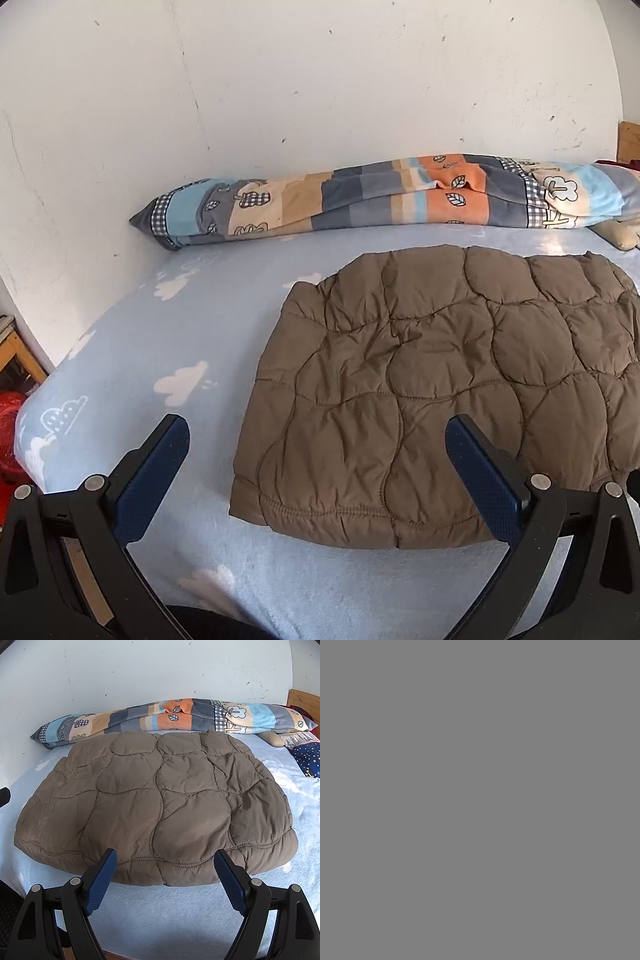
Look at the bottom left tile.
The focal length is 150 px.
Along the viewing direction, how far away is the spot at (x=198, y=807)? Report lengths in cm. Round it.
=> That's 19 centimetres.
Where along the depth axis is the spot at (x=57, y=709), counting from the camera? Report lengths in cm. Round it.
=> The depth is 90 centimetres.
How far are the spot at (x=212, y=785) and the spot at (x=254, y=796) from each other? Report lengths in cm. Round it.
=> It comes to 7 centimetres.
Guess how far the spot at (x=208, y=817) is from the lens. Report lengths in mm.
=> Maybe 181 millimetres.
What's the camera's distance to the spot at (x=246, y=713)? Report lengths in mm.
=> It's 567 millimetres away.
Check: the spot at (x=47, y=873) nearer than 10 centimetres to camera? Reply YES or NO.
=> NO
